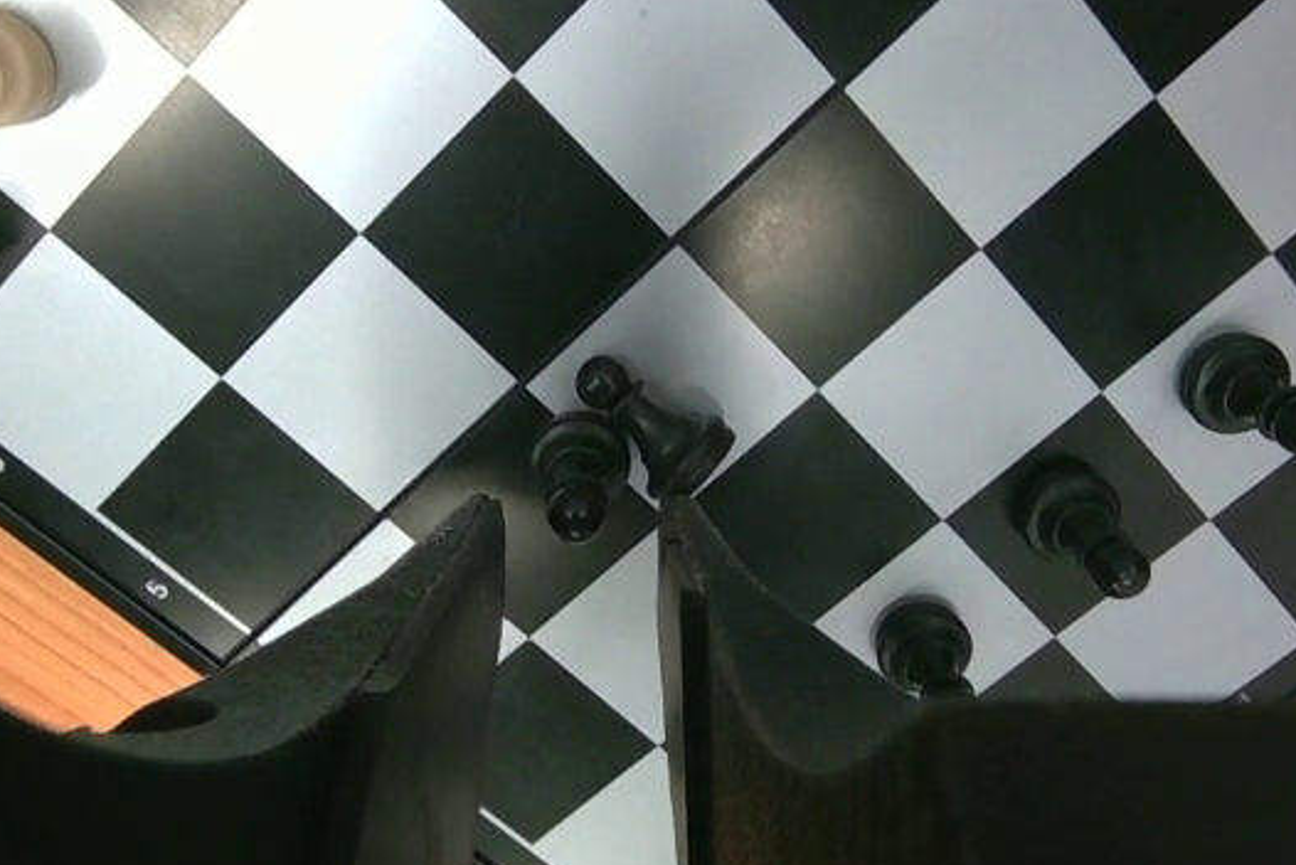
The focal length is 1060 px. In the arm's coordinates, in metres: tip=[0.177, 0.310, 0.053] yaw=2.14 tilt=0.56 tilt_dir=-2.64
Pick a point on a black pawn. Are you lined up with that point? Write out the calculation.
Black pawn: pixel (1243, 397)
Where the gripper would land: (578, 519)
Gap right in the picture ≈ 0.098 m
Gap up in the picture ≈ 0.014 m
Picture right, in the arm's axes = (cos(yaw), sin(yaw)) = (cos(2.14), sin(2.14)) = (-0.539, 0.842)
Picture up, in the arm's axes = (-sin(yaw), cos(yaw)) = (-0.842, -0.539)
Move = gap right × picture right + gap up × picture up = 0.098 × (-0.539, 0.842) + 0.014 × (-0.842, -0.539) = (-0.065, 0.075) m
Goal = tip + move = (0.177, 0.310) + (-0.065, 0.075) = (0.112, 0.385) m
Length of the move = √((-0.065)² + 0.075²) = 0.099 m
Lined up (within 0.02 m)? 0.099 ≥ 0.02, so no
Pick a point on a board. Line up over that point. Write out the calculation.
Board: pixel (866, 104)
Where the gripper would land: (578, 519)
Gap right in the picture ≈ 0.041 m
Gap up in the picture ≈ 0.056 m
Picture right, in the arm's axes = (cos(yaw), sin(yaw)) = (cos(2.14), sin(2.14)) = (-0.539, 0.842)
Picture up, in the arm's axes = (-sin(yaw), cos(yaw)) = (-0.842, -0.539)
Move = gap right × picture right + gap up × picture up = 0.041 × (-0.539, 0.842) + 0.056 × (-0.842, -0.539) = (-0.069, 0.004) m
Goal = tip + move = (0.177, 0.310) + (-0.069, 0.004) = (0.108, 0.314) m
Length of the move = √((-0.069)² + 0.004²) = 0.069 m
Lined up to begin with (within 0.02 m)? 0.069 ≥ 0.02, so no
